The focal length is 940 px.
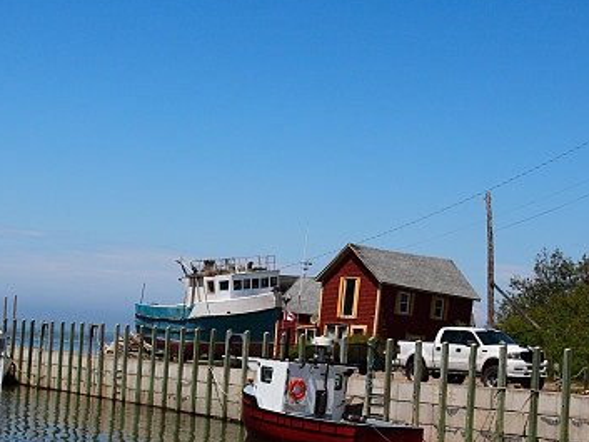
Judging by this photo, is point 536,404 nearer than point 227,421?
Yes

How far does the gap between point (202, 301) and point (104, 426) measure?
2398 cm

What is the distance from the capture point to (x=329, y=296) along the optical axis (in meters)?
53.3

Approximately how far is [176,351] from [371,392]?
80.0ft

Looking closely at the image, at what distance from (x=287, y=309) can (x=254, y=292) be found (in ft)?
10.4

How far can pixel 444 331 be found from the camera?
35.6 m

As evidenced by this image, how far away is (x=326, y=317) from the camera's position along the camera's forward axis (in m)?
53.3

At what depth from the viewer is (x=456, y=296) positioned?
5362cm

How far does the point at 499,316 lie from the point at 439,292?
23007 mm

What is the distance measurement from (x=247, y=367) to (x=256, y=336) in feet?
64.0

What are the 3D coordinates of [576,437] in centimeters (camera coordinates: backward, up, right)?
(-2603, -609, 792)

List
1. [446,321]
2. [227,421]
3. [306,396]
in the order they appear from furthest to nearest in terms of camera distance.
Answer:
[446,321], [227,421], [306,396]

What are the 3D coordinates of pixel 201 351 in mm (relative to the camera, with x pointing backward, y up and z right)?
(-56747, -7894, -5641)

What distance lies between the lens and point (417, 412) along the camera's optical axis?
3075 centimetres

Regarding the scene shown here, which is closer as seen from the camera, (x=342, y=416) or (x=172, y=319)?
(x=342, y=416)

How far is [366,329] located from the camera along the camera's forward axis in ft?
166

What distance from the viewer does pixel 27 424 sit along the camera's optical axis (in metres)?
37.1

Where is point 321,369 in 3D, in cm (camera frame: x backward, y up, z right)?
(-3196, -508, 91)

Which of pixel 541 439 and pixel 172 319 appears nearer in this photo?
pixel 541 439

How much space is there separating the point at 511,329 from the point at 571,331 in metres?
5.55

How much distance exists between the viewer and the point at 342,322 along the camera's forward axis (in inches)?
2044

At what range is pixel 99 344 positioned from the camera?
5040 centimetres

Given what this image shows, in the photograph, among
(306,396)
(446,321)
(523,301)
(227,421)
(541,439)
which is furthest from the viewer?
(523,301)
